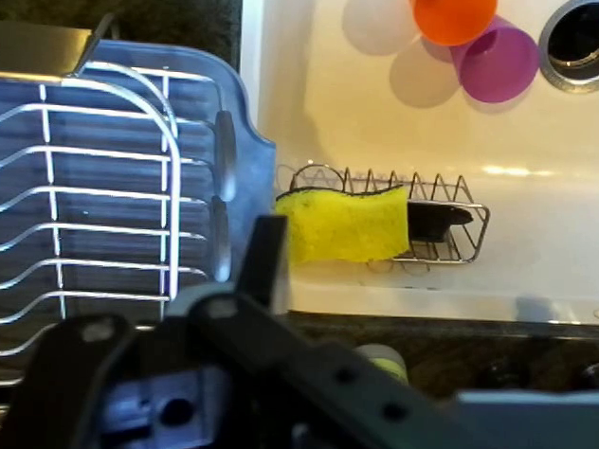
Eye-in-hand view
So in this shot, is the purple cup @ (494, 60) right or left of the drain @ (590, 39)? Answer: Left.
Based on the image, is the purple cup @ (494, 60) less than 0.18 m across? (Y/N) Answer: Y.
